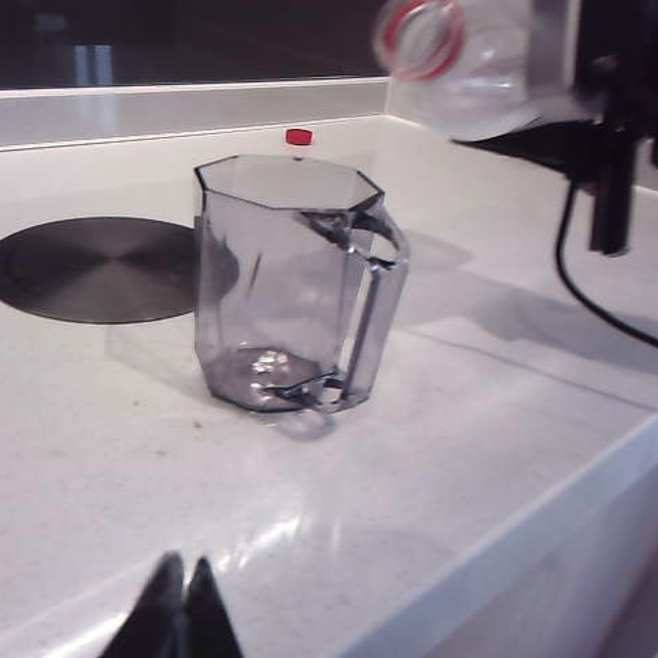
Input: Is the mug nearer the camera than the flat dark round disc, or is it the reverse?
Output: mug
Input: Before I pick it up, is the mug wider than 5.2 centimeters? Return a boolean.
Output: true
